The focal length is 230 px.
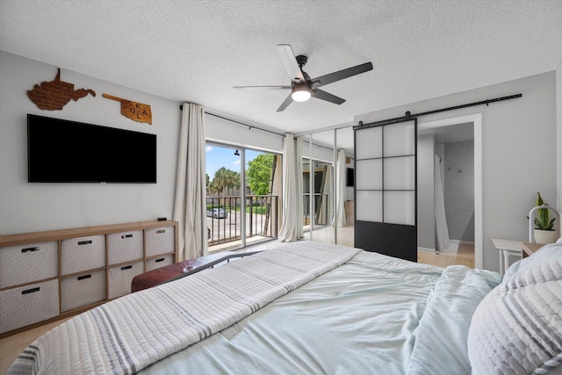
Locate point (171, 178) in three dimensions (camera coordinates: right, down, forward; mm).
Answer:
(-1581, -127, 3264)

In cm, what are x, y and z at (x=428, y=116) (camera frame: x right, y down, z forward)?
(212, -103, 326)

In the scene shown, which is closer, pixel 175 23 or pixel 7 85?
pixel 175 23

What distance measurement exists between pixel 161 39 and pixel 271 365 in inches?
94.8

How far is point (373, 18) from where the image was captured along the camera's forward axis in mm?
1687

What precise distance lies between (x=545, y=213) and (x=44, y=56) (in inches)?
203

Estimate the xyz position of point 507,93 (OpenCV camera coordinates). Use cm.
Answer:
(271, -112, 270)

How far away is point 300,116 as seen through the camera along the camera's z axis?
4.01m

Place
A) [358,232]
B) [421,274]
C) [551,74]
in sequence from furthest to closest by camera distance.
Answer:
[358,232] → [551,74] → [421,274]

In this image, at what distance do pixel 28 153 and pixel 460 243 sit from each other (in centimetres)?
677

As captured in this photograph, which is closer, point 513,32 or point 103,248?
point 513,32

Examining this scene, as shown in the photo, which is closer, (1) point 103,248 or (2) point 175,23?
(2) point 175,23

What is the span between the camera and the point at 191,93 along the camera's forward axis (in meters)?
3.01

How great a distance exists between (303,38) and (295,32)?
94 millimetres

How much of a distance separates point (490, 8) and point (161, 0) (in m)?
2.30

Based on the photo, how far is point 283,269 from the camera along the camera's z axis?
150 centimetres

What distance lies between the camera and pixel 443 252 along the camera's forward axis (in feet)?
13.4

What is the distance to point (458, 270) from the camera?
1406 mm

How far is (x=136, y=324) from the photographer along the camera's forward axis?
0.87 m

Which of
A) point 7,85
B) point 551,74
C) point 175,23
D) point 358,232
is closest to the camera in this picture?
point 175,23

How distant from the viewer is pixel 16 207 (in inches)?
84.2

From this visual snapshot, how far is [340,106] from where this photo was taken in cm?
349

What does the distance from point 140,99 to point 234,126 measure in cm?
152
